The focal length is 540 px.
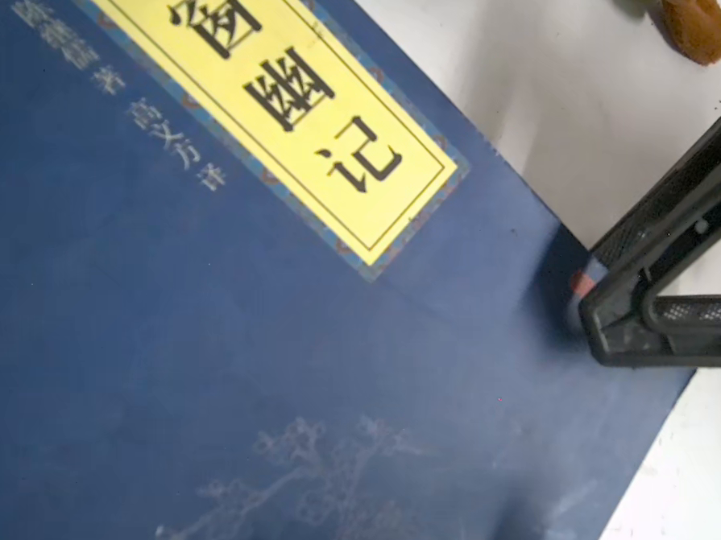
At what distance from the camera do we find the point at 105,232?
0.376ft

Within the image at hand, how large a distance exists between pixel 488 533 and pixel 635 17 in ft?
0.759

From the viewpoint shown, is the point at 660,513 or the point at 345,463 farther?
the point at 660,513

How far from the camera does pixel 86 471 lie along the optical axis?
10.4 centimetres

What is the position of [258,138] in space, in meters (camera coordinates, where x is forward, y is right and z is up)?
(0.123, -0.019, 0.026)

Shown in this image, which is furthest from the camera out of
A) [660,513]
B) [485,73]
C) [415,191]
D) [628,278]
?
[485,73]

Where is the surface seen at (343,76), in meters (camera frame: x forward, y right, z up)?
(0.129, -0.002, 0.041)

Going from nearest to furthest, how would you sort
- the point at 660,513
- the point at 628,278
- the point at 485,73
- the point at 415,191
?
the point at 628,278 → the point at 415,191 → the point at 660,513 → the point at 485,73

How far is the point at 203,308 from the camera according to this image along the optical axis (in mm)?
114

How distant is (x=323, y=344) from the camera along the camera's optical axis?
11.6 centimetres

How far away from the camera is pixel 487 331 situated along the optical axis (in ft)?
0.406

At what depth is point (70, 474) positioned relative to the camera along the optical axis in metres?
0.103

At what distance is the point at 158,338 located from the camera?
111 mm

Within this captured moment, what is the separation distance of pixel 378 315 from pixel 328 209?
0.024m

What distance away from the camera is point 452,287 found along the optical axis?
0.124 meters

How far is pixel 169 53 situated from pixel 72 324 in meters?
0.052

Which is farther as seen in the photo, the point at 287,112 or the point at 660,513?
the point at 660,513

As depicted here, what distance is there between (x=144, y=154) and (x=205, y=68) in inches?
0.81

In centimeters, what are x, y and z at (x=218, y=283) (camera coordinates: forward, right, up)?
(11.6, -2.5, -0.3)

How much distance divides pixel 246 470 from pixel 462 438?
0.044 m

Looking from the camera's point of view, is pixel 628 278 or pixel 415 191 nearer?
pixel 628 278

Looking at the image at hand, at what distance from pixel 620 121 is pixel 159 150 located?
172 millimetres

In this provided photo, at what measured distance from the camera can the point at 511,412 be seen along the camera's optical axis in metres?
0.122
